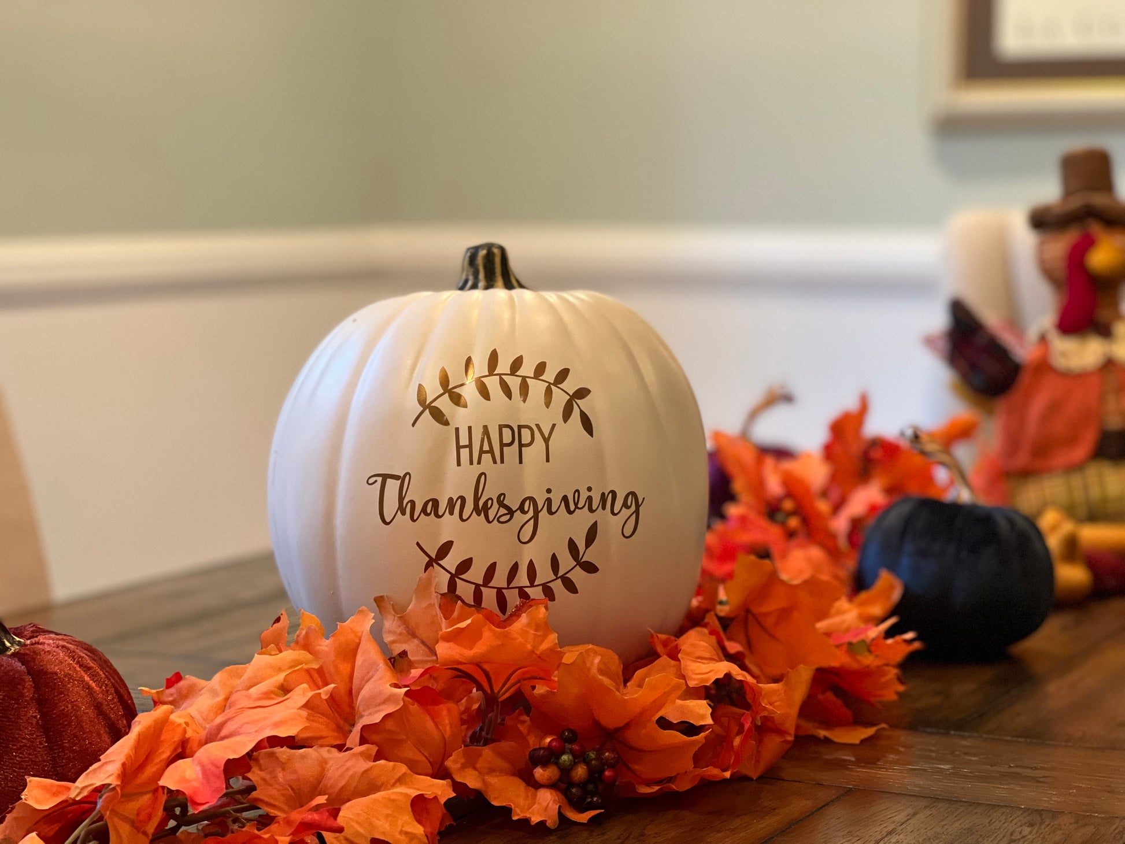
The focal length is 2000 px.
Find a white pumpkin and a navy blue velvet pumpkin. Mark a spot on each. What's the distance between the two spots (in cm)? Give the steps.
White pumpkin: at (495, 461), depth ≈ 106.5 cm
Navy blue velvet pumpkin: at (961, 574), depth ≈ 129.9 cm
Offset across the image ≈ 30.5 cm
Depth offset = 129.9 - 106.5 = 23.4 cm
Total distance = √(offset across the image² + depth offset²) = √(30.5² + 23.4²) = 38.4 cm
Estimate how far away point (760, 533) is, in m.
1.392
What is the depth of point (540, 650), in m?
1.006
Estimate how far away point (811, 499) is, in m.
1.413
